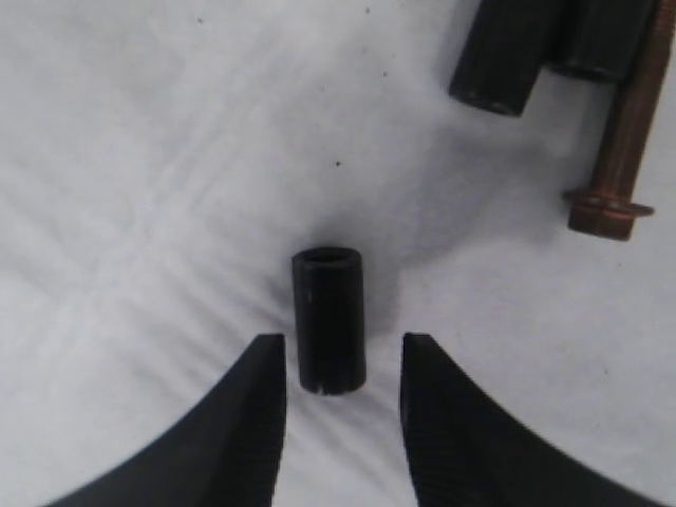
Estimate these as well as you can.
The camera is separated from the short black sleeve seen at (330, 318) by 4.9 inches.
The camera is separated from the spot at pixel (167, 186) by 5.1 inches.
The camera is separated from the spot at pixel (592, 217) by 4.9 inches.
